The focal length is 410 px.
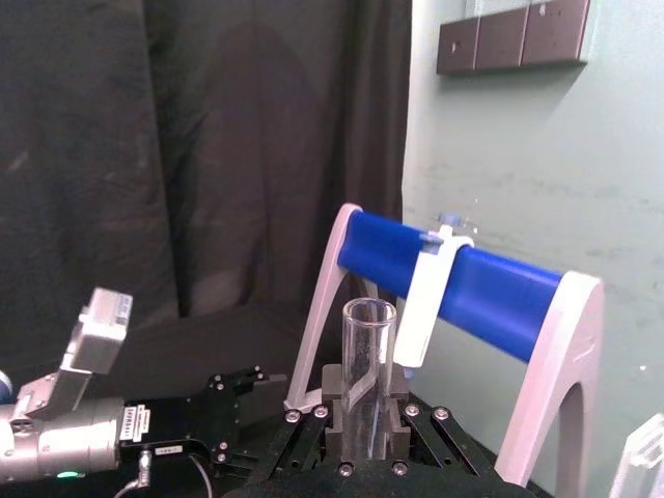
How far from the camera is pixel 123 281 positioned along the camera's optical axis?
70.0 cm

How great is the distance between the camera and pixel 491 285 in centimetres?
33.1

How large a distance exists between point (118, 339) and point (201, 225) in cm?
52.2

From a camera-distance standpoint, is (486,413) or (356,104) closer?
(356,104)

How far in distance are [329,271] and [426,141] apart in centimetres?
48.6

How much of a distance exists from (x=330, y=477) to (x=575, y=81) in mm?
712

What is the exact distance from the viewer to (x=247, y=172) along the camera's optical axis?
0.76 m

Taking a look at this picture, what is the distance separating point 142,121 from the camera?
0.64 meters

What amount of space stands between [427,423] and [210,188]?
680mm

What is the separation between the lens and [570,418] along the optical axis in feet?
1.12

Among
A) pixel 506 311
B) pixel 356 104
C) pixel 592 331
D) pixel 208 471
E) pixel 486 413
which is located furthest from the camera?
pixel 486 413

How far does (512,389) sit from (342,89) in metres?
0.67

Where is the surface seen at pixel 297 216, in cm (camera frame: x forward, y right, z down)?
(83.0, -6.9, -6.8)

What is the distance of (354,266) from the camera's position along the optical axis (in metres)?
0.48

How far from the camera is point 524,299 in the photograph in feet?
1.01

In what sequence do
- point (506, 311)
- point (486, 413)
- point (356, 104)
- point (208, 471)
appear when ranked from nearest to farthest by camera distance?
1. point (506, 311)
2. point (208, 471)
3. point (356, 104)
4. point (486, 413)

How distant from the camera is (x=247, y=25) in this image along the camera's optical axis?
2.257 ft

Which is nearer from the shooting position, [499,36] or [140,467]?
[140,467]

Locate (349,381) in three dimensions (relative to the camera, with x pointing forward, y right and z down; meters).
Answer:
(0.142, 0.006, 0.046)

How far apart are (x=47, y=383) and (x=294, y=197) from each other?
0.57m

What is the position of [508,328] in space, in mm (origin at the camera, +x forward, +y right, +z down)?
(315, 137, 61)

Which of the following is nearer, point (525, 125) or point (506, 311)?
point (506, 311)

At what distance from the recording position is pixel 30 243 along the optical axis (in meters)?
0.61
